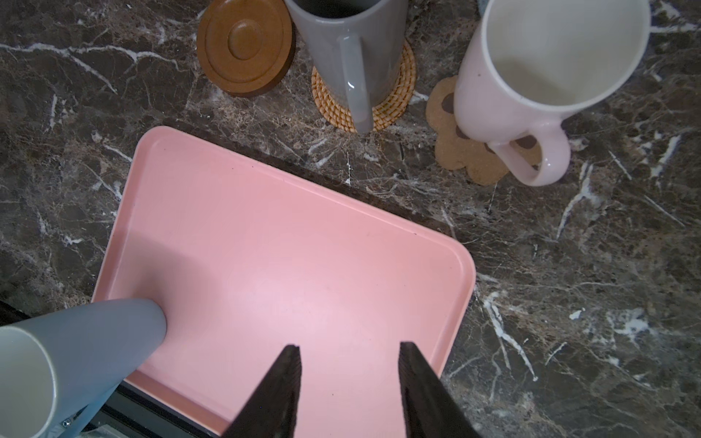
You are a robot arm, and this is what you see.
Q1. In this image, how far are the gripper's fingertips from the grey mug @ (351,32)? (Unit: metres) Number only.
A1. 0.158

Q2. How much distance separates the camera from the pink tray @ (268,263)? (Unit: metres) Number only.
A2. 0.264

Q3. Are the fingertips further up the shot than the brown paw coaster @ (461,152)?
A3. no

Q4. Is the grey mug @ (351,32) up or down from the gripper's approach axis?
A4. up

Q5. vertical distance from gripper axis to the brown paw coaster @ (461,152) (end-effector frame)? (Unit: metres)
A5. 0.034 up

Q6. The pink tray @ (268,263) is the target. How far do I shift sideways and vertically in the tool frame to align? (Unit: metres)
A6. 0.085 left, 0.073 down

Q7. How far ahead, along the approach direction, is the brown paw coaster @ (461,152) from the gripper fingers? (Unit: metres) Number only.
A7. 0.173

